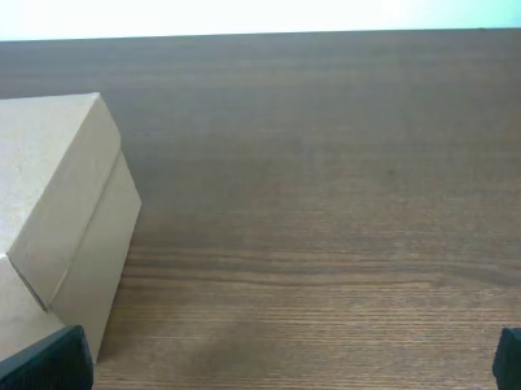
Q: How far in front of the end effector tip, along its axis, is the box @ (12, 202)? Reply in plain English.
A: Looking down the gripper's axis, the fingertips are behind the box @ (12, 202) by 4.0 inches.
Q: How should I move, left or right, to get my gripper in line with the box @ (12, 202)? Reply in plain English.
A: The box @ (12, 202) is positioned to the gripper's left.
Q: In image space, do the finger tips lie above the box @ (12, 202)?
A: No.
